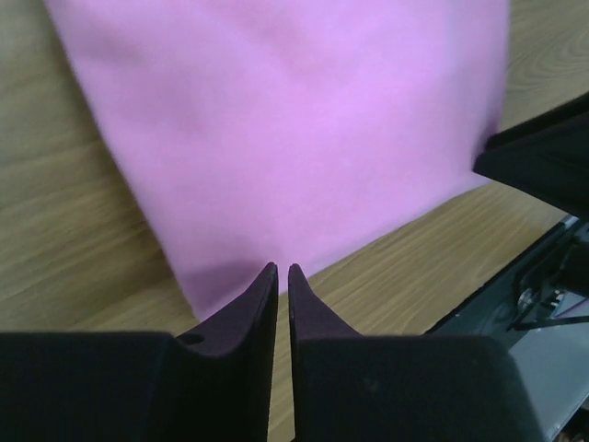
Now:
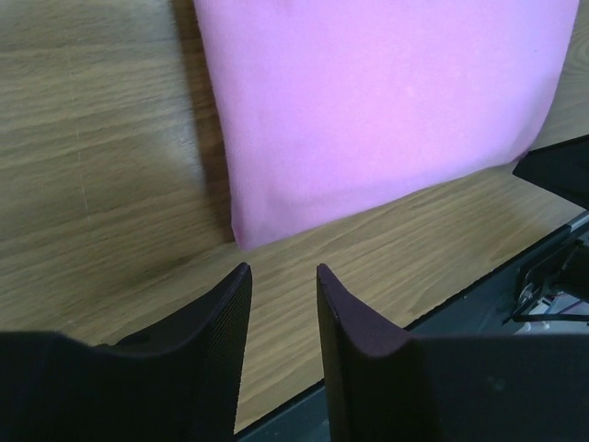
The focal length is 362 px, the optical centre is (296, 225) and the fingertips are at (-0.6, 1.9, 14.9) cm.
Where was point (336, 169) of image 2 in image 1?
[283, 253]
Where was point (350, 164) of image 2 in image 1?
[296, 244]
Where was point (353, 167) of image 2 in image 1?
[300, 246]
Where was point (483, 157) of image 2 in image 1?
[438, 197]
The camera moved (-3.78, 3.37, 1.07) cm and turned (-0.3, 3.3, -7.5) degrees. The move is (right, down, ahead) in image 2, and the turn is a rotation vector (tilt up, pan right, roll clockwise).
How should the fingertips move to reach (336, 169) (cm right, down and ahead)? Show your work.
Match in image 1: (283, 253)
Lens distortion: small
With the camera's turn undone = (283, 253) rotated by (0.3, -3.3, 7.5) degrees = (259, 248)
Parallax in y = 248 - 169 = 79 px
Pixels from centre = 248 - 225 = 23 px
Depth = (focal length * move down - pixels from centre * move ahead) / parallax = (362 * 3.37 - 23 * 1.07) / 79 = (1219.94 - 24.61) / 79 = 1195.33 / 79 = 15.1 cm
Right of the camera = (x - centre x) * depth / focal length = (336 - 296) * 15.1 / 362 = 1.7 cm
Down from the camera = (y - centre y) * depth / focal length = (169 - 225) * 15.1 / 362 = -2.3 cm
Offset = (right, down, depth) - fingertips = (1.7, -2.3, 15.1) - (-0.6, 1.9, 14.9) = (2.3, -4.2, 0.2) cm
Is that point where the fingertips would close? no
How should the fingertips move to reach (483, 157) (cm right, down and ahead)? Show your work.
Match in image 1: (438, 197)
Lens distortion: small
With the camera's turn undone = (438, 197) rotated by (0.3, -3.3, 7.5) degrees = (417, 213)
Parallax in x = 417 - 483 = -66 px
Pixels from centre = 417 - 296 = 121 px
Depth = (focal length * move right - pixels from centre * move ahead) / parallax = (362 * (-3.78) - 121 * 1.07) / (-66) = (-1368.36 - 129.47) / (-66) = -1497.83 / (-66) = 22.7 cm
Right of the camera = (x - centre x) * depth / focal length = (483 - 296) * 22.7 / 362 = 11.7 cm
Down from the camera = (y - centre y) * depth / focal length = (157 - 225) * 22.7 / 362 = -4.3 cm
Offset = (right, down, depth) - fingertips = (11.7, -4.3, 22.7) - (-0.6, 1.9, 14.9) = (12.3, -6.2, 7.8) cm
Is that point where the fingertips would close? no
